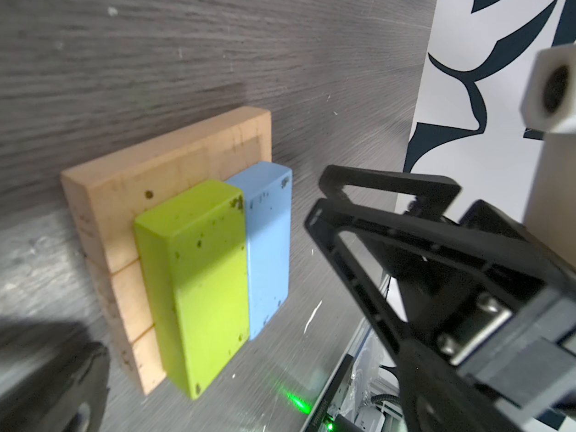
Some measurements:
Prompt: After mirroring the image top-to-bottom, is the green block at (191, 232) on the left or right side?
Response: left

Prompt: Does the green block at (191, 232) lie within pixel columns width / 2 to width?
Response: no

